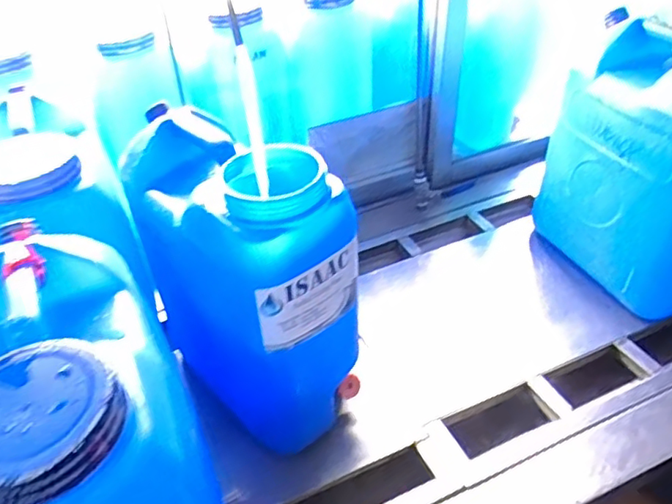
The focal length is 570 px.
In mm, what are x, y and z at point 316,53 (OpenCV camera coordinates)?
(-40, -412, 1194)

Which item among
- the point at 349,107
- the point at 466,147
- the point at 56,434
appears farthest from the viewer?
the point at 466,147

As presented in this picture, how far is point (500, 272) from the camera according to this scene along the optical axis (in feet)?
5.115

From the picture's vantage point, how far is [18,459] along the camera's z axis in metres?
0.342

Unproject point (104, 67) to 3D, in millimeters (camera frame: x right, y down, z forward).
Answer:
(-423, -336, 1029)

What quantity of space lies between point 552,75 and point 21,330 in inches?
54.01

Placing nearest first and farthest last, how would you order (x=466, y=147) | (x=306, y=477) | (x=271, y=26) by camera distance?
(x=306, y=477) < (x=271, y=26) < (x=466, y=147)

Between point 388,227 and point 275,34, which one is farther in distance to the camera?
point 388,227

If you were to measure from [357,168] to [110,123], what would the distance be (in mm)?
526

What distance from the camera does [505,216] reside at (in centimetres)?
138.6

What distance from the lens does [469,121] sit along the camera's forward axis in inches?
60.99

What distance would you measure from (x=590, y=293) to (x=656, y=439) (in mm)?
295

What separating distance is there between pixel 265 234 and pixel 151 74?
0.624 m

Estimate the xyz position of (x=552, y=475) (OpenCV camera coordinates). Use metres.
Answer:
(0.313, 0.325, 0.851)

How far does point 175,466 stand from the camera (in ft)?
1.420

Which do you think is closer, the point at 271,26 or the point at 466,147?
the point at 271,26

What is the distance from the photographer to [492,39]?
4.513 feet

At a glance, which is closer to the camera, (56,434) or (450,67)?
(56,434)

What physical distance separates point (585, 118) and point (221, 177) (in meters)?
0.672

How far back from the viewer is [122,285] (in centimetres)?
57.7

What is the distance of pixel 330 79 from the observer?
4.050 ft

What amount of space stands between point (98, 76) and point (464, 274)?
3.483 feet

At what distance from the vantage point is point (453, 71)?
3.931 ft
